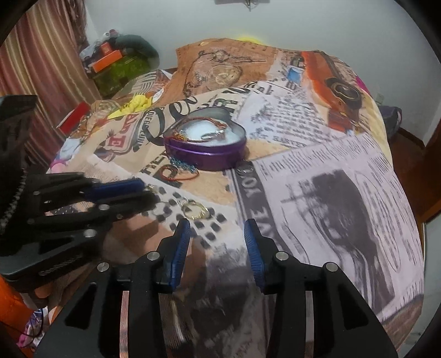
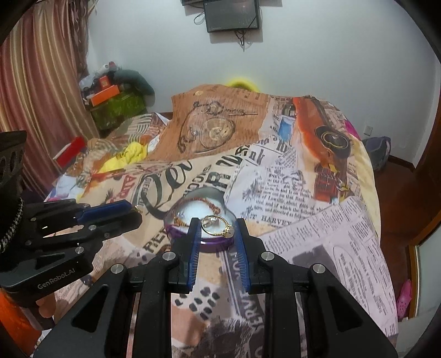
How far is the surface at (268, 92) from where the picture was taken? 47.0 inches.
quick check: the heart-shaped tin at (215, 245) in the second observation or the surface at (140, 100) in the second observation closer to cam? The heart-shaped tin at (215, 245) in the second observation.
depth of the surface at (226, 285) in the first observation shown 4.0 inches.
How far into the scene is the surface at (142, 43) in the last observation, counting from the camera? 43.4 inches.
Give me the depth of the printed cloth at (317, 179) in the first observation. 6.5 inches.
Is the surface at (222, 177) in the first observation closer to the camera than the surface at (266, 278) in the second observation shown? Nope.
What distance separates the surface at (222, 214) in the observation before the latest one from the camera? 6.3 inches.
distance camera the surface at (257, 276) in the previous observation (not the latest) 2.9 inches.
